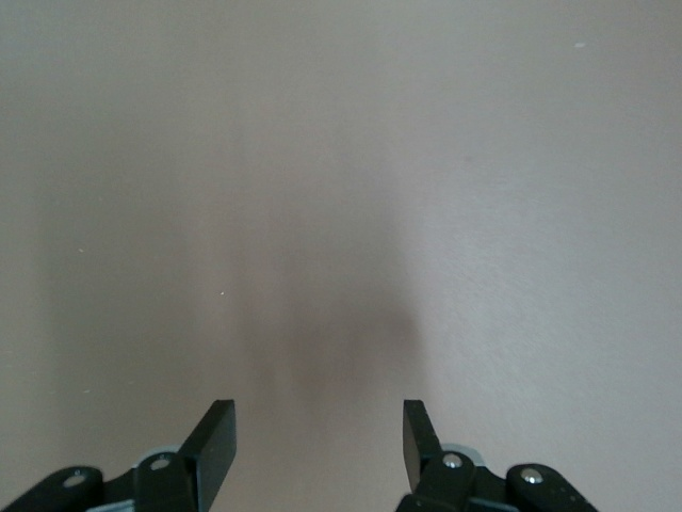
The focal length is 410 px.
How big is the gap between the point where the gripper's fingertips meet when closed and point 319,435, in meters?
0.120

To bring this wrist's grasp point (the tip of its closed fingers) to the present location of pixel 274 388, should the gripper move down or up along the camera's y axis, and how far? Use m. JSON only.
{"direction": "down", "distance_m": 0.024}

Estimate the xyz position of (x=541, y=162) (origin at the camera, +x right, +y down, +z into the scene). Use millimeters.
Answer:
(124, -62, 259)

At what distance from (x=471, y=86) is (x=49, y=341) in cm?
35.4

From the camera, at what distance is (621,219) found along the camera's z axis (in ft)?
0.817

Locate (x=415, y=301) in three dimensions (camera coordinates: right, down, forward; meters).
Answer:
(0.046, 0.026, 0.267)

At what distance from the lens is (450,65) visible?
0.271 metres

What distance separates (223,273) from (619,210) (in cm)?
25.9

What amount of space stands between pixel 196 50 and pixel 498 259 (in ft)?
0.854

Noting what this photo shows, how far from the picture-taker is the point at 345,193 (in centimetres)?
27.8

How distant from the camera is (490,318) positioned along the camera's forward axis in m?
0.259

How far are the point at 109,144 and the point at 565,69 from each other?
32.3 cm

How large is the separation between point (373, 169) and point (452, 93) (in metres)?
0.071

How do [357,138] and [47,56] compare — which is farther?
[47,56]

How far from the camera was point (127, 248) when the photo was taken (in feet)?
0.992

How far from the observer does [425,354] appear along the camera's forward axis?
0.264m

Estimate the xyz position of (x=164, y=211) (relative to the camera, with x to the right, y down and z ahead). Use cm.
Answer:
(-13.1, -3.6, 29.9)

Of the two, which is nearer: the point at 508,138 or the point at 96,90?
the point at 508,138

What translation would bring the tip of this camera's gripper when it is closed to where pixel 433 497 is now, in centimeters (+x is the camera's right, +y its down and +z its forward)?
(3.0, -0.9, -7.2)

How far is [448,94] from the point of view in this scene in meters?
0.270

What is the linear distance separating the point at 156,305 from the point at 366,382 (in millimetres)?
159

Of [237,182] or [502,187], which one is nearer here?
[502,187]

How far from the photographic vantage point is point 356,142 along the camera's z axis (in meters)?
0.279

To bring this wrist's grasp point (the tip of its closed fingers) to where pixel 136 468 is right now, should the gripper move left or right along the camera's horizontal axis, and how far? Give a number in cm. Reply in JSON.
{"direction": "left", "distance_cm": 4.6}

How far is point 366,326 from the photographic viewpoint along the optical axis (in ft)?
0.890
